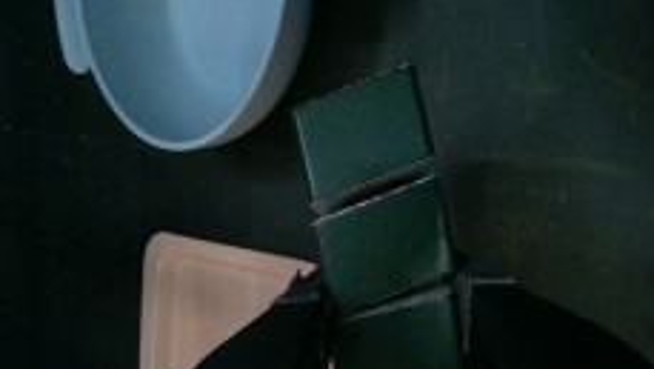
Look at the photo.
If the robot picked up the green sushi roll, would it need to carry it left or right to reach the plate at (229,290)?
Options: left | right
left
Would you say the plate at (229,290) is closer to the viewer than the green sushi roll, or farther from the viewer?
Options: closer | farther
farther
